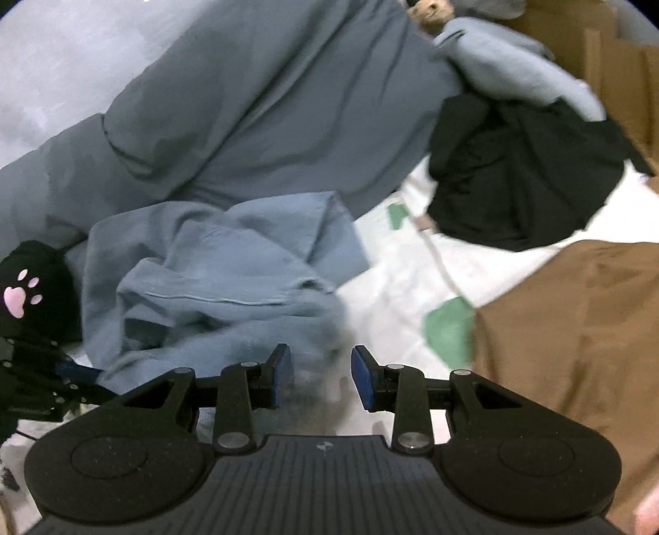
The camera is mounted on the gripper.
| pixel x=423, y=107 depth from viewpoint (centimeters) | 35 |
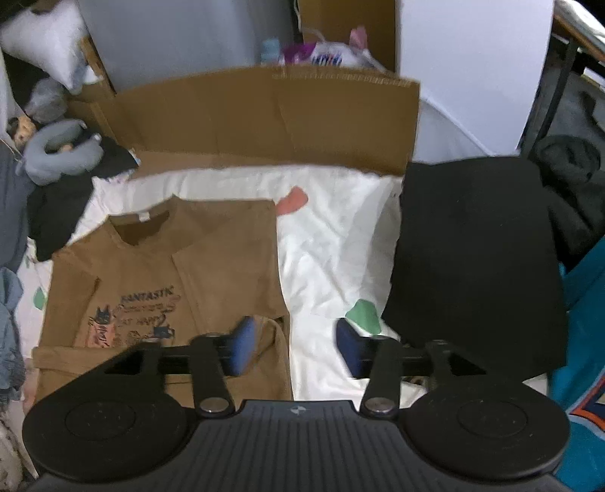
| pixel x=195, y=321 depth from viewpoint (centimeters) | 39 |
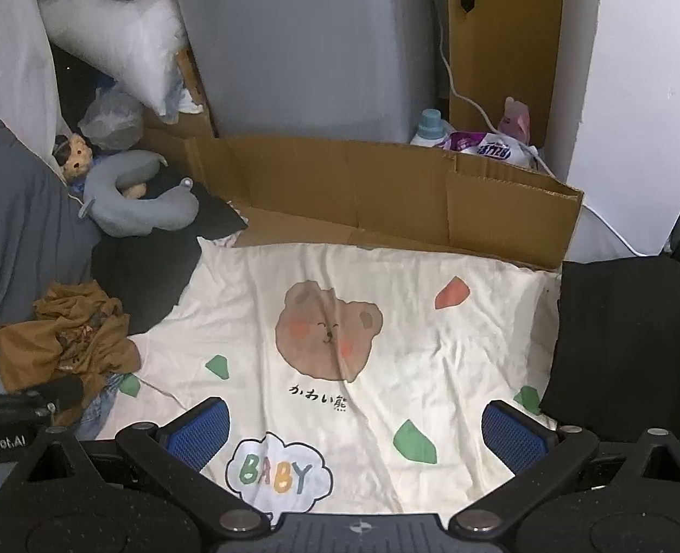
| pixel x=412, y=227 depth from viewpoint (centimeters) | 83 |
